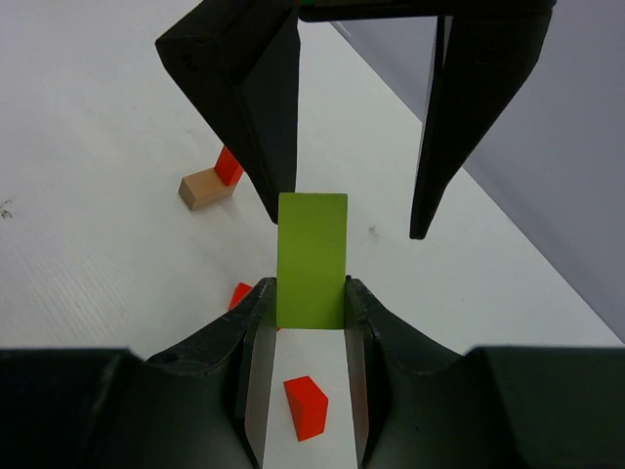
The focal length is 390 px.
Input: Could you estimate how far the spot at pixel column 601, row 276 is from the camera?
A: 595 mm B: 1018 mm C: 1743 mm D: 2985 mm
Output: A
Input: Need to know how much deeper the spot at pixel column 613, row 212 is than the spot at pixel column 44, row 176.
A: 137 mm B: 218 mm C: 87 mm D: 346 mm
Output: B
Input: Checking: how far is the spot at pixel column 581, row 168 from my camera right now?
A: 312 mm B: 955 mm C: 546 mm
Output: C
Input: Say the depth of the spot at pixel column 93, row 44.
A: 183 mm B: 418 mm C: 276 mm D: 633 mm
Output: B
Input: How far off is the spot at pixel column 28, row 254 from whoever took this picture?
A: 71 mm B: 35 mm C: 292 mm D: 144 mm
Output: C
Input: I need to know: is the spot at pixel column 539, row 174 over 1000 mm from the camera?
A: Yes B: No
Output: B
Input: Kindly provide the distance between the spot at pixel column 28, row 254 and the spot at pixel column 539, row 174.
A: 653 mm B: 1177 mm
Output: A
